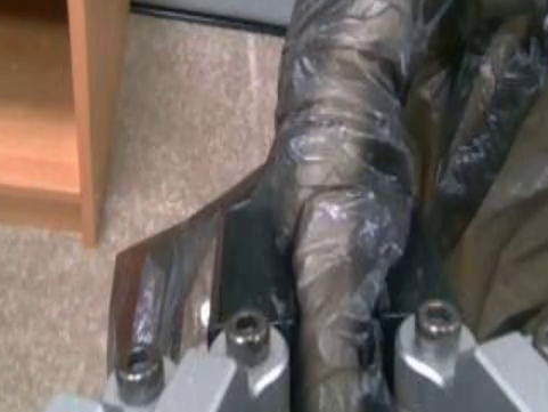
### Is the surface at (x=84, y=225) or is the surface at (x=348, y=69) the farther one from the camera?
The surface at (x=84, y=225) sits farther back.

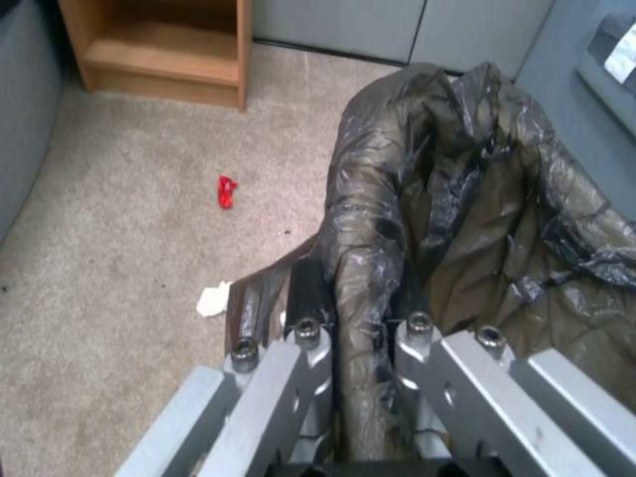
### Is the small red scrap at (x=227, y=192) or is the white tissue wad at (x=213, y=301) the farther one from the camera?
The small red scrap sits farther back.

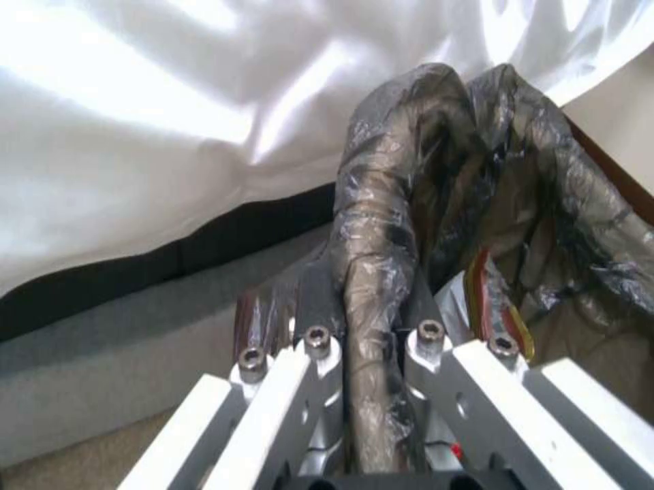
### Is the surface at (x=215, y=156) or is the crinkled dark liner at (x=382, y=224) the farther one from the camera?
The surface at (x=215, y=156) sits farther back.

